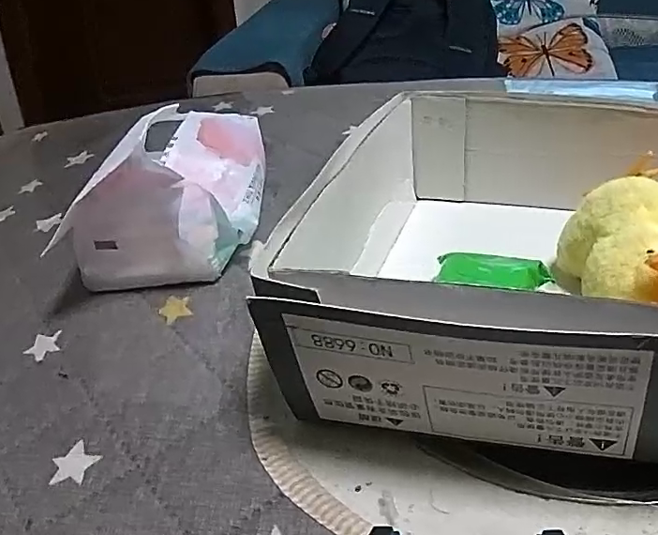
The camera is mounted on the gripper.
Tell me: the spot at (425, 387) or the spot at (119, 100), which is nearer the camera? The spot at (425, 387) is closer to the camera.
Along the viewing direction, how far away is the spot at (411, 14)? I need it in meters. It's roughly 1.346 metres from the lens.
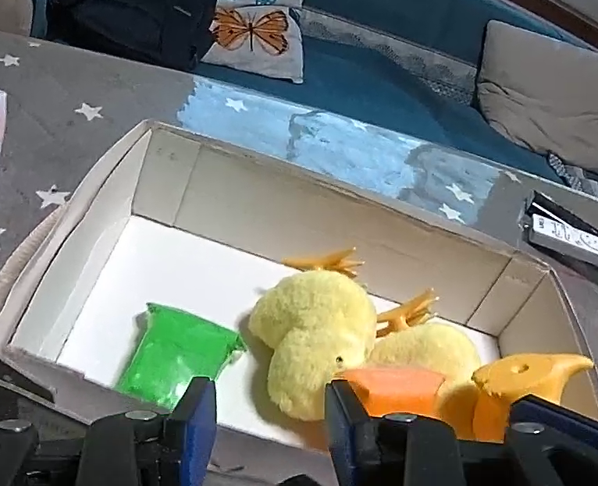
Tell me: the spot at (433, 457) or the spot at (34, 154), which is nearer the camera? The spot at (433, 457) is closer to the camera.
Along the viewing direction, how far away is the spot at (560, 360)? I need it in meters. It's roughly 0.245 metres from the lens.
